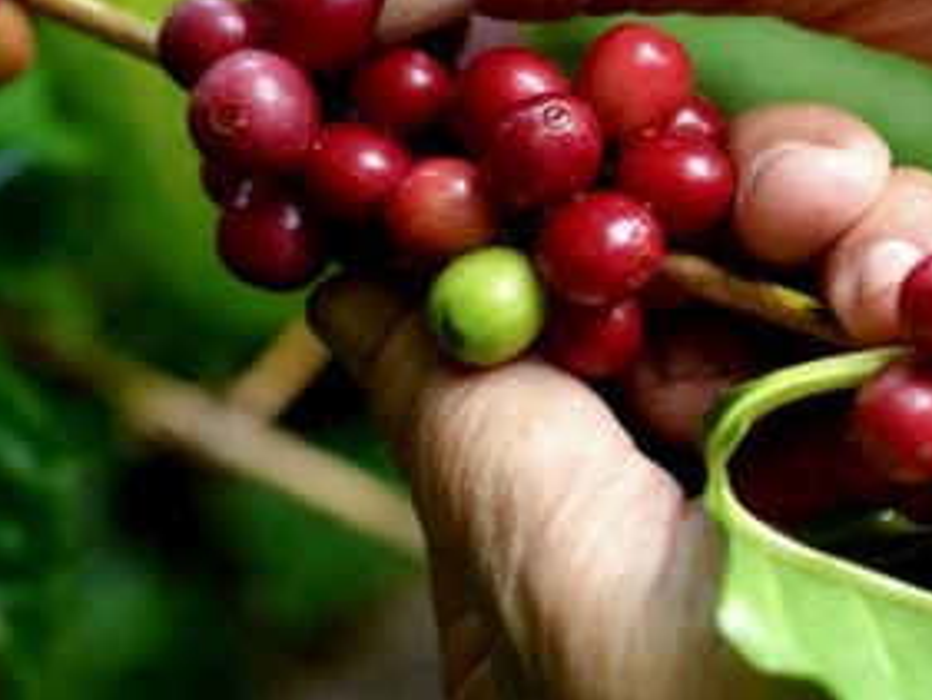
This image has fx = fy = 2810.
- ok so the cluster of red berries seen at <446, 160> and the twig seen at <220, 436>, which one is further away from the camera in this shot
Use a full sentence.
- Between the cluster of red berries seen at <446, 160> and the twig seen at <220, 436>, the greater distance from the camera belongs to the twig.
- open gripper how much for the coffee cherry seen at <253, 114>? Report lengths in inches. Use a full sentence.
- Side to side, the width of the coffee cherry seen at <253, 114> is about 0.5 in.
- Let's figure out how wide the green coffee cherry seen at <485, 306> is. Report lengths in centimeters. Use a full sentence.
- In reality, the green coffee cherry seen at <485, 306> is 1.3 cm wide.
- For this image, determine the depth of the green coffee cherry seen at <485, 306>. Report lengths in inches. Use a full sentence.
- The green coffee cherry seen at <485, 306> is at a depth of 11.9 in.
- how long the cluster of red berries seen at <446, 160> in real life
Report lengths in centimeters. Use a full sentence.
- The longest side of the cluster of red berries seen at <446, 160> is approximately 6.3 cm.
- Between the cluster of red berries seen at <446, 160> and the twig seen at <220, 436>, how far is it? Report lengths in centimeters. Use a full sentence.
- The segment joining the twig seen at <220, 436> and the cluster of red berries seen at <446, 160> has a length of 17.9 cm.
